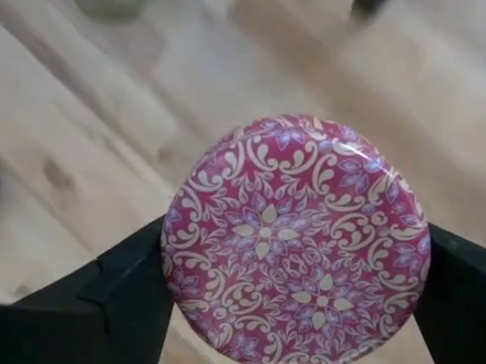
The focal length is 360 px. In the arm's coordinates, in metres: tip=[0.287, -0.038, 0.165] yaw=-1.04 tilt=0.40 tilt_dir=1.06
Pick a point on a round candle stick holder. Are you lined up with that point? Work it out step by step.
Round candle stick holder: at (293, 240)
Where the gripper would land: (294, 226)
Gap right in the image ≈ 0.002 m
Gap up in the image ≈ 0.002 m
Image right, in the arm's axes = (cos(yaw), sin(yaw)) = (cos(-1.04), sin(-1.04)) = (0.506, -0.862)
Image up, in the arm's axes = (-sin(yaw), cos(yaw)) = (0.862, 0.506)
Move = gap right × image right + gap up × image up = 0.002 × (0.506, -0.862) + 0.002 × (0.862, 0.506) = (0.003, -0.001) m
New position = tip + move = (0.287, -0.038) + (0.003, -0.001) = (0.290, -0.039) m
Distance to move = √(0.003² + (-0.001)²) = 0.003 m
Lined up (within 0.02 m)? 0.003 < 0.02, so yes
